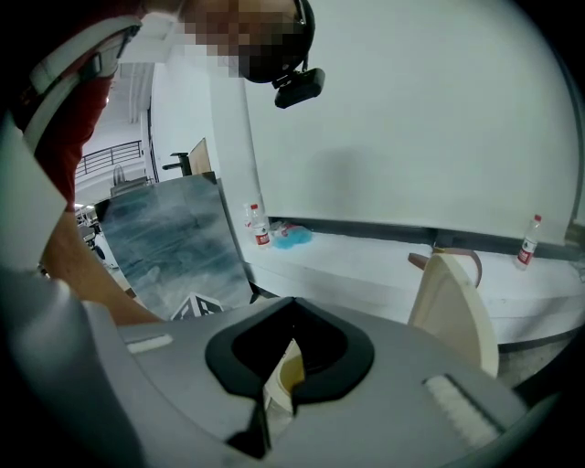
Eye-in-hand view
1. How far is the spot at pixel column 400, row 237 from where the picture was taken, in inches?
20.0
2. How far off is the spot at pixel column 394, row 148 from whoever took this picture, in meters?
0.346
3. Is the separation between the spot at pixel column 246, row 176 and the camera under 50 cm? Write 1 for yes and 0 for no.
0
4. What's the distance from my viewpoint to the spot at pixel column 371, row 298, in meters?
0.389
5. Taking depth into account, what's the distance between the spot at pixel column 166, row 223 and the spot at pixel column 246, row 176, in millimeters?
433
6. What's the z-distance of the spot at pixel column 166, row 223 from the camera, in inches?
15.9
